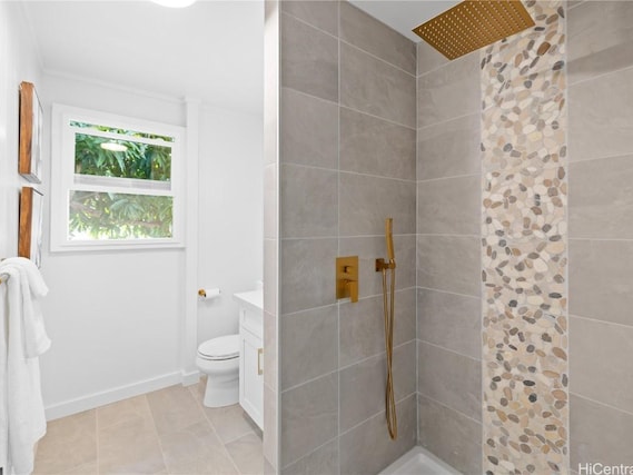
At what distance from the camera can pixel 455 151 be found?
158 cm

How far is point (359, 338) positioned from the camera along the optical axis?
1.49 meters

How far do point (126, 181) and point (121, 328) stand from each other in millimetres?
1156

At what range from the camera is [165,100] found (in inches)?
105

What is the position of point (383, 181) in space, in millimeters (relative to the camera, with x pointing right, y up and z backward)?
(327, 273, -1570)

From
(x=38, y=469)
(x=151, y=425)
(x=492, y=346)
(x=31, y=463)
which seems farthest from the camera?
(x=151, y=425)

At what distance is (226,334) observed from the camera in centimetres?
295

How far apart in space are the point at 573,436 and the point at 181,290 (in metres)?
2.63

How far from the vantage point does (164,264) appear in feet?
8.72

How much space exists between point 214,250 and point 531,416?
8.09ft

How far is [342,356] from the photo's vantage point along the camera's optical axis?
1.41 meters

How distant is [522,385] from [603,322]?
0.41m

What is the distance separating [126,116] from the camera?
8.17 ft

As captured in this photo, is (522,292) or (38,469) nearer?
(522,292)

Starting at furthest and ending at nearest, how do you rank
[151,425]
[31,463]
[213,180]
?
[213,180] > [151,425] > [31,463]

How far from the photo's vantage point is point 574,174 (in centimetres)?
120

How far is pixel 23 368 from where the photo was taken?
1138mm

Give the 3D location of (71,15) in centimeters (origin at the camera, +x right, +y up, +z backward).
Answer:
(-127, 115, -165)

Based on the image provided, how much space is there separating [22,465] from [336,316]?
123cm

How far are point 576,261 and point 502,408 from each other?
71 cm

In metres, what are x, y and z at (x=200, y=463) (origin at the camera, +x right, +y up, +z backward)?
(-0.67, -1.30, -1.83)

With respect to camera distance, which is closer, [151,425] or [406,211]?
[406,211]

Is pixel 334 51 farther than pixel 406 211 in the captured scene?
No
